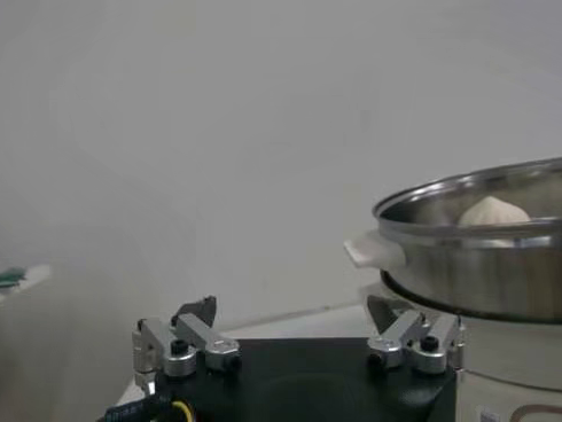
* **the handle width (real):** 2.2 inches
